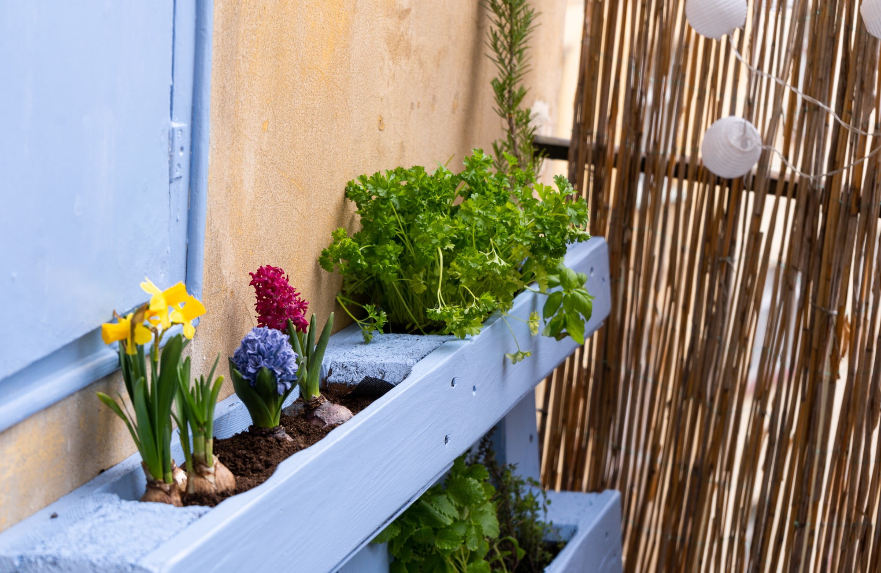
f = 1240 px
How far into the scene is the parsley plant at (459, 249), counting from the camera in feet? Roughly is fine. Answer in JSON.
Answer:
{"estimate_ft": 5}
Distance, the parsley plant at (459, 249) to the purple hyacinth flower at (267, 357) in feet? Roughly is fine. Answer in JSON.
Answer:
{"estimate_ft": 1}
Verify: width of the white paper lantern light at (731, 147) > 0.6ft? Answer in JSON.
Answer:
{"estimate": false}
